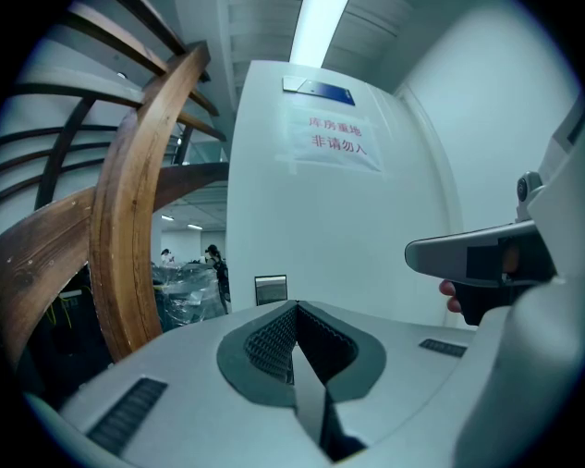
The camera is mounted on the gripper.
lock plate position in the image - column 271, row 289
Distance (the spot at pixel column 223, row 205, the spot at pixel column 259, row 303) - 3.46 metres.
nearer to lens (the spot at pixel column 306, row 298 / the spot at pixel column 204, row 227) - The spot at pixel column 306, row 298.
